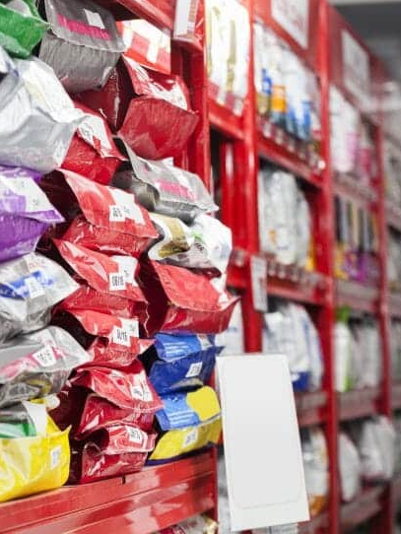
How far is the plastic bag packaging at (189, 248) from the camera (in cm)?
327.5
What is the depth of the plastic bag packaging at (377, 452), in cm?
642.6
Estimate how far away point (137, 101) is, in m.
3.100
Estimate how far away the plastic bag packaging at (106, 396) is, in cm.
275.4
